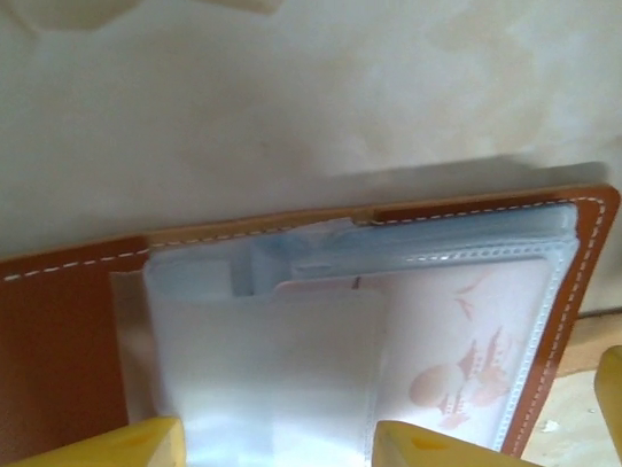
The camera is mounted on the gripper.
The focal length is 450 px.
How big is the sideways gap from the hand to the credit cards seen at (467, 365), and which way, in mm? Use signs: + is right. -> +46
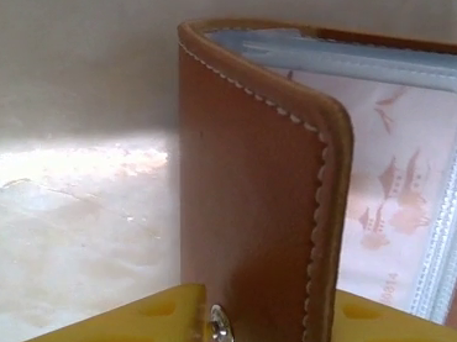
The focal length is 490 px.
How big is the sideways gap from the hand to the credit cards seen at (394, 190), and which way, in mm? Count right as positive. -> +35
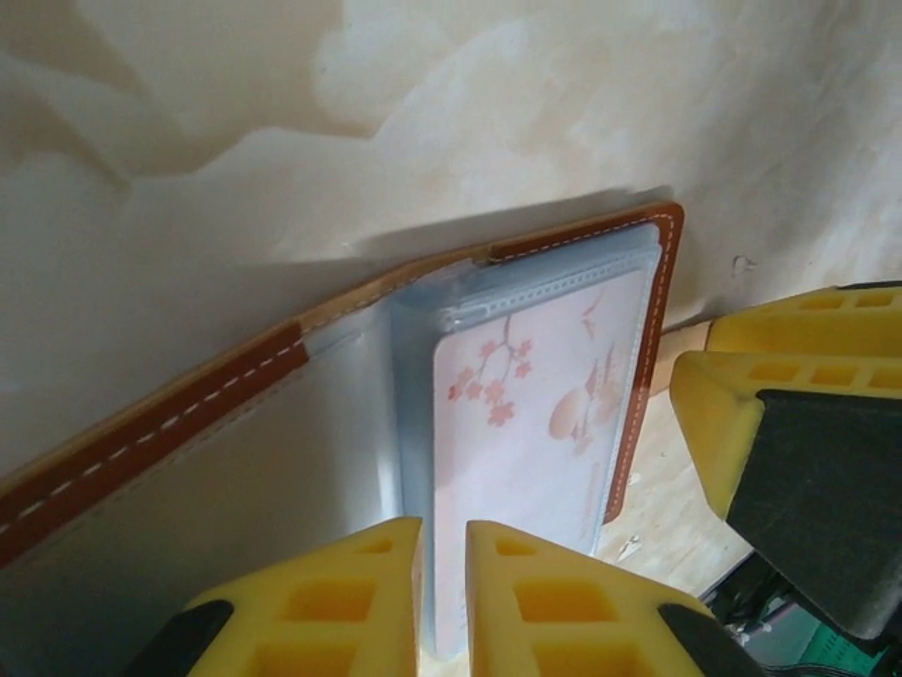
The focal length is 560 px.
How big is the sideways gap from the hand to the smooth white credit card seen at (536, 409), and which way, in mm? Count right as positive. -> +18
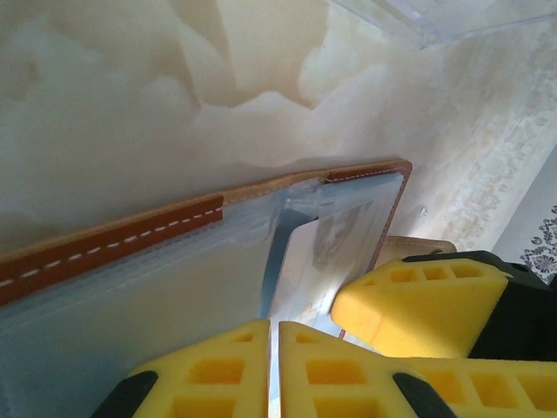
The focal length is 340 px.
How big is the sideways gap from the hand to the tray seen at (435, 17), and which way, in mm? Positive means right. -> +50
